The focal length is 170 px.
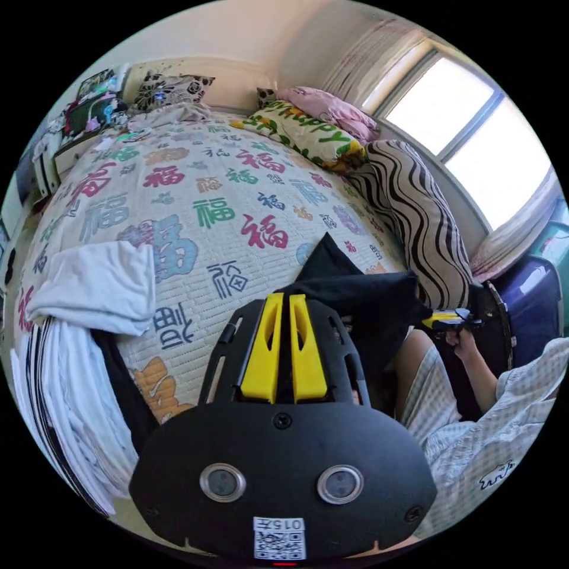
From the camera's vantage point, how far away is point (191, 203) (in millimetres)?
432

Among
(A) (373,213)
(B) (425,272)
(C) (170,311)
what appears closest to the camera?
(C) (170,311)

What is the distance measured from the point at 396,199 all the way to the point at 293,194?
67.2 centimetres

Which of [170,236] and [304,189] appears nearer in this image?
[170,236]

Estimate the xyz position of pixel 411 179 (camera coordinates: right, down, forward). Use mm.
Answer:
(766, -687, 720)

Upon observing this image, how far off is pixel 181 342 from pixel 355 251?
683 millimetres

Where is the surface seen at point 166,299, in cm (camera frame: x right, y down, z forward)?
(-26.6, 2.0, 30.3)

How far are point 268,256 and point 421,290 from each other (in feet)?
2.81

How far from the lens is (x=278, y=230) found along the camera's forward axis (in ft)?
1.70

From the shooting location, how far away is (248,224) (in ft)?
1.57

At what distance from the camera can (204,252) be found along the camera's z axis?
1.265 feet

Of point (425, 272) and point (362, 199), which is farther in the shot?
point (362, 199)

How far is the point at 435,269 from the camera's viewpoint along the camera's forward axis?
693mm

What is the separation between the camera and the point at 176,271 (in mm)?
335

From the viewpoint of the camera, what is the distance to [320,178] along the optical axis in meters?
0.93

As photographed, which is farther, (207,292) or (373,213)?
(373,213)

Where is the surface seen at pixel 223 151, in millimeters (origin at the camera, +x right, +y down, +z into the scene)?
(-346, -732, 650)

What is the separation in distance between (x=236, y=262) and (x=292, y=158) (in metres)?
0.99

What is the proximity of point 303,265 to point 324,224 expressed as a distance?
26.6 centimetres

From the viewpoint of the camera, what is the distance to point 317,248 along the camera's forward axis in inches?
20.70

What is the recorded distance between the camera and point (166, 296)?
1.004 ft

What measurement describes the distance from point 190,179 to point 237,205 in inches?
9.36

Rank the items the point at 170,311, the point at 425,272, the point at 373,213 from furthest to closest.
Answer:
1. the point at 373,213
2. the point at 425,272
3. the point at 170,311
